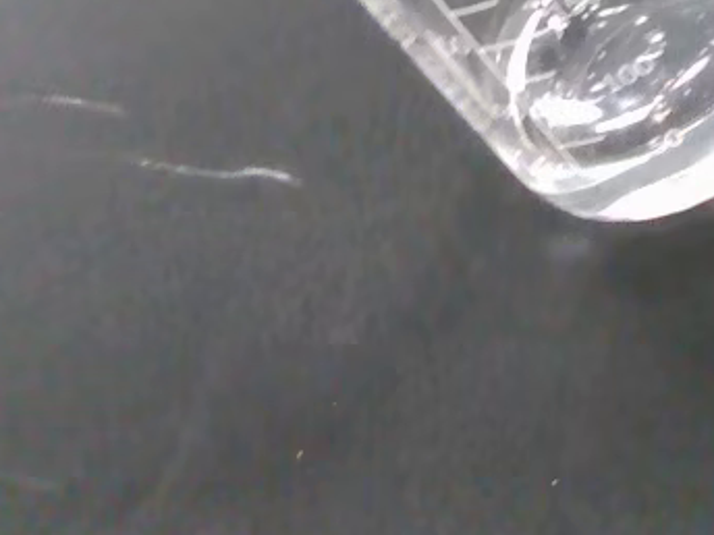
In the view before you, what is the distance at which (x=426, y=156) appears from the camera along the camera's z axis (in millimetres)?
265

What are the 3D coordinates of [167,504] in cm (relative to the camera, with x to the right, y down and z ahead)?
(-3.7, 4.6, 25.4)

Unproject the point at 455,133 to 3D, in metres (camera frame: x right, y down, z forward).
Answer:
(0.021, -0.028, 0.263)

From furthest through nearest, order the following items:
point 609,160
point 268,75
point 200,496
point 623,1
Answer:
point 268,75 → point 200,496 → point 609,160 → point 623,1

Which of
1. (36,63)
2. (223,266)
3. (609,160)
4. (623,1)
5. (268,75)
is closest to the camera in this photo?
(623,1)

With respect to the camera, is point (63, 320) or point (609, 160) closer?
point (609, 160)

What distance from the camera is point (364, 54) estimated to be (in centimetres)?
29.5

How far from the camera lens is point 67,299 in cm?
31.2

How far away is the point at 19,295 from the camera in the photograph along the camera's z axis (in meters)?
0.33

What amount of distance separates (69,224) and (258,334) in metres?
0.09

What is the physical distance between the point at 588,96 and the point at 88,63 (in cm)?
20.7

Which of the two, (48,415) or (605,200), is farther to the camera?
(48,415)

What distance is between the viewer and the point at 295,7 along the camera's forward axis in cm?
32.3

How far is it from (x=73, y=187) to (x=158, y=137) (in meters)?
0.03

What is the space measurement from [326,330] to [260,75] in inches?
3.48

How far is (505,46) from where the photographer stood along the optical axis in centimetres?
19.5

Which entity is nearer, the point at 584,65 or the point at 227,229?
the point at 584,65

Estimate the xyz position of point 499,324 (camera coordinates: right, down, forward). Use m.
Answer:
(0.026, 0.010, 0.229)

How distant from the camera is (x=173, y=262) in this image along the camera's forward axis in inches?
11.63

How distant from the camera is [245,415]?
0.26 meters

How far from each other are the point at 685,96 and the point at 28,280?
18.7 cm

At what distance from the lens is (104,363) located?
0.29 m

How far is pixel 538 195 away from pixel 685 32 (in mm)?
54
